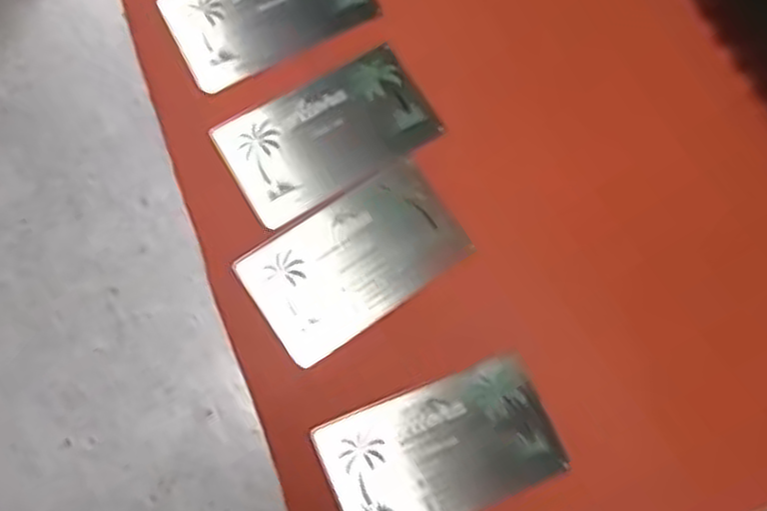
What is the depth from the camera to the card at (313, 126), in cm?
32.8
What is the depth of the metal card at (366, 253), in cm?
31.5
